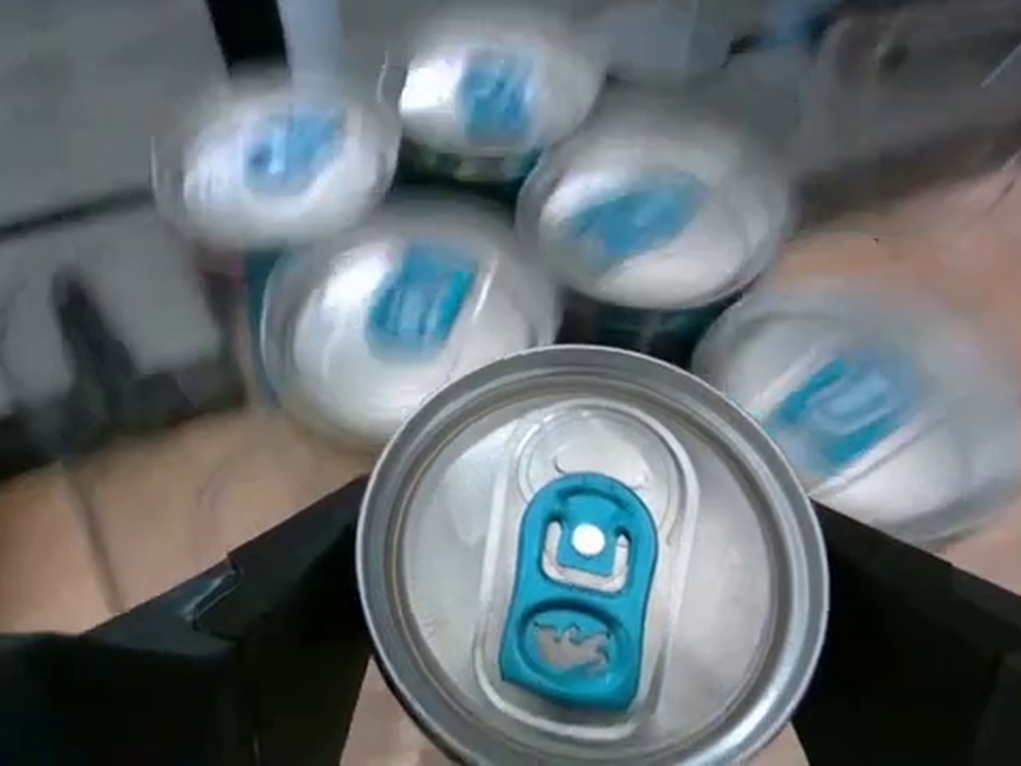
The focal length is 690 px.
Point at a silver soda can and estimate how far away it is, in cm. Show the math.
Pixel: (892, 407)
Opposite edges: (771, 289), (993, 512)
Apparent span = √((993 − 771)² + (512 − 289)²) = 315 px
Actual span ≈ 5.0 cm
Depth = focal length × actual span / apparent span = 690 × 5.0 / 315 = 11.0 cm
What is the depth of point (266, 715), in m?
0.064
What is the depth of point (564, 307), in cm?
12.7
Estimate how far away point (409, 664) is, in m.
0.077
